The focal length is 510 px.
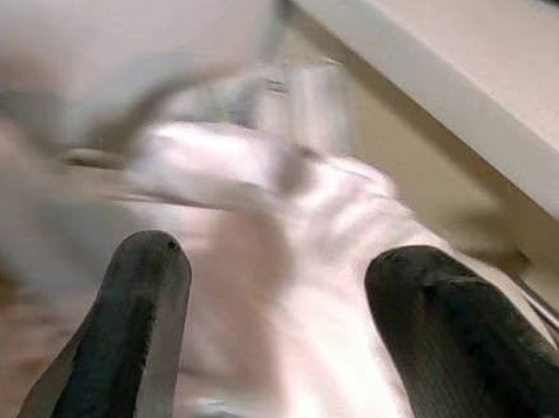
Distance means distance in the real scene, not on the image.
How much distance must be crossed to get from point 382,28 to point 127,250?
0.893ft

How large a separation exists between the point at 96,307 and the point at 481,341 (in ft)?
0.174

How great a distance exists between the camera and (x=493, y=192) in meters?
0.332

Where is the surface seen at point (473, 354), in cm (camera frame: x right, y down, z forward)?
(2.6, 2.0, 6.9)

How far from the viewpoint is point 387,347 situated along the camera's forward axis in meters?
0.098

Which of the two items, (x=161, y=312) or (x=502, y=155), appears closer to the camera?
(x=161, y=312)

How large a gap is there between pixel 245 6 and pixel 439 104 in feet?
0.474

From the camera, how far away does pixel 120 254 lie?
0.087 metres

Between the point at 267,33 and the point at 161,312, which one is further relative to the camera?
the point at 267,33

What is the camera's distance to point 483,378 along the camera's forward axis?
0.219 ft

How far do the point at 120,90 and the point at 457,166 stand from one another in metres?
0.219

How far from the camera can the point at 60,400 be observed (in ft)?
0.186

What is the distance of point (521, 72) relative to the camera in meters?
0.317

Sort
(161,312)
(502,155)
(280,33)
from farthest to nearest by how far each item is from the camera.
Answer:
(280,33) → (502,155) → (161,312)

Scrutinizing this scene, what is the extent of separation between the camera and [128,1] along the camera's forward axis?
0.874ft

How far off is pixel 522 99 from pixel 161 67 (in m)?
0.218

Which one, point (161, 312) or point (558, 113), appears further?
point (558, 113)

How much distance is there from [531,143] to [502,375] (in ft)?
0.843

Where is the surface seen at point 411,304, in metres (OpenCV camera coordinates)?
(0.022, 0.016, 0.085)

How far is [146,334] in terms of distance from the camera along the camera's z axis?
0.065 meters

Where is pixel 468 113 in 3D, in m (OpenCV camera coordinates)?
(0.109, -0.056, 0.307)

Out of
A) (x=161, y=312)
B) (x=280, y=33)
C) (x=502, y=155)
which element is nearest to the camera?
(x=161, y=312)

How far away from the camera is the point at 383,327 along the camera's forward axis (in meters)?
0.099
